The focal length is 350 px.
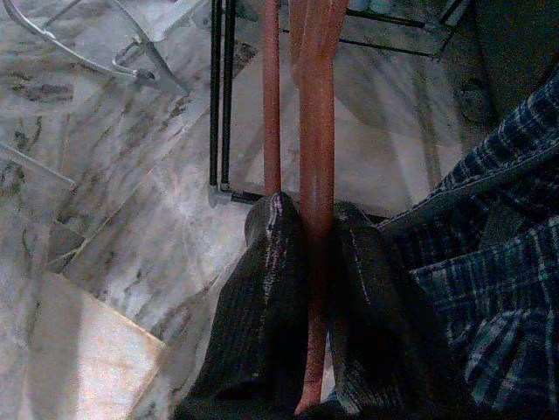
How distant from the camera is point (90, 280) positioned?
77.9cm

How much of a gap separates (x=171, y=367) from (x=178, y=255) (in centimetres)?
23.6

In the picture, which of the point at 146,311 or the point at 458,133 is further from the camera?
the point at 458,133

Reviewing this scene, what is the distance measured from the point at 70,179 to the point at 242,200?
438 millimetres

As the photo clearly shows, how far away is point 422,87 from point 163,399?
1.054m

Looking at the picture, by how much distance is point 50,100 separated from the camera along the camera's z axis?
96.9 cm

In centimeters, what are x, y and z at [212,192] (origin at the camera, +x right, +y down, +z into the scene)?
(-15.4, -3.2, 81.8)

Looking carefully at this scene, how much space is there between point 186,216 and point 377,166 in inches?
19.94

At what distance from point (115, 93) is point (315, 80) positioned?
106.7cm

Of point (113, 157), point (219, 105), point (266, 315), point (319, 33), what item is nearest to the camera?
point (266, 315)

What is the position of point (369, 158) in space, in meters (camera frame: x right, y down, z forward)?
(0.242, -0.125, 0.941)

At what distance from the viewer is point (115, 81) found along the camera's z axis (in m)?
1.013

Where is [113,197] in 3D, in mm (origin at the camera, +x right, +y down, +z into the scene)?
(-404, -21, 863)

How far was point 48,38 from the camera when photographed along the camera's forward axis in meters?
1.039

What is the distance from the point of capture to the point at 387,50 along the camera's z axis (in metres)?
1.117

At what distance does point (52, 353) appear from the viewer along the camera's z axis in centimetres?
71.5

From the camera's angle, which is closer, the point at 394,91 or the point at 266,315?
the point at 266,315

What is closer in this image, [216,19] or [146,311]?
[216,19]

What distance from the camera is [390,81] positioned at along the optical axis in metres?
1.063

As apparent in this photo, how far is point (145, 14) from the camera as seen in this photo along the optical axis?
1.144 metres

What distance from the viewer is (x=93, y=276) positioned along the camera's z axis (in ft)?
2.567

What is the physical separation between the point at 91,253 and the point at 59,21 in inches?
30.87

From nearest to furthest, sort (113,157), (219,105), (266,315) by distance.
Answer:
(266,315) < (219,105) < (113,157)
